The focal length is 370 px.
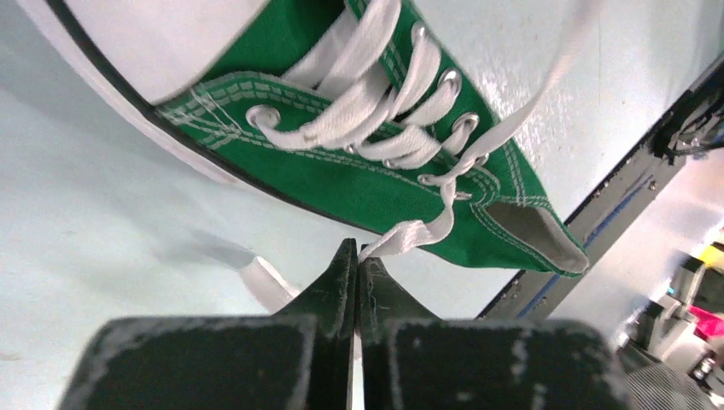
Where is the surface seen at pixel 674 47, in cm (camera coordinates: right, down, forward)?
(26.1, -13.3, 30.6)

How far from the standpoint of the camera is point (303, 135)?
4.13 inches

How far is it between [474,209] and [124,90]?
0.135m

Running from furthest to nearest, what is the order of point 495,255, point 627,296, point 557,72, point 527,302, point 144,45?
point 627,296 → point 527,302 → point 557,72 → point 495,255 → point 144,45

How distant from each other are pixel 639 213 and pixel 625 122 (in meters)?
0.168

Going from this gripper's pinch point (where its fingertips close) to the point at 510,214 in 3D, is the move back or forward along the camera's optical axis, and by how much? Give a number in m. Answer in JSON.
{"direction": "forward", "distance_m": 0.023}

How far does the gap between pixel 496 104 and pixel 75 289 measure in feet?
0.732

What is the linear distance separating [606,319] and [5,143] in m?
0.717

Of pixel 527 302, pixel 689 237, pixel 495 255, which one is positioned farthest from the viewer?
pixel 689 237

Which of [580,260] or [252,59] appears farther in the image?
[580,260]

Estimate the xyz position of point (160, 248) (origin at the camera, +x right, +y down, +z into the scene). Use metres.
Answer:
(-0.082, 0.017, 0.147)

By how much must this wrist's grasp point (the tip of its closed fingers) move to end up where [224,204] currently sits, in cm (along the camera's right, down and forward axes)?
(-5.6, -1.8, 0.4)

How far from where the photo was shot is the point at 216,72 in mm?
93

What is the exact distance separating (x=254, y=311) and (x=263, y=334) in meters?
0.168

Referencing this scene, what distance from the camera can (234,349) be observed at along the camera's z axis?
0.032 meters

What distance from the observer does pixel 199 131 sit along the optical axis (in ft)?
0.338

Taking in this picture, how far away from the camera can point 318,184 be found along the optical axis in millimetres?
134

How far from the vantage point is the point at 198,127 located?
10.2cm

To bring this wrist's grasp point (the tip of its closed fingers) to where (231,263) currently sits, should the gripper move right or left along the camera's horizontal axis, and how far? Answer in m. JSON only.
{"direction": "left", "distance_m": 0.059}

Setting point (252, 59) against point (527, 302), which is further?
point (527, 302)

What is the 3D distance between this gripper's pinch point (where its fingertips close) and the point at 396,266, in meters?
0.093

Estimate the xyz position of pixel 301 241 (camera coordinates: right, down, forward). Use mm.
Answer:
(-32, 18, 185)

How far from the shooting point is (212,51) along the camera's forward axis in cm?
9.0

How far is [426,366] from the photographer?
0.031m

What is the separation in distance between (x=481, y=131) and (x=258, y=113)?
7.6cm

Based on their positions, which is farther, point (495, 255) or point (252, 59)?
point (495, 255)

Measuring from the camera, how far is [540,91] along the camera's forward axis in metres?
0.235
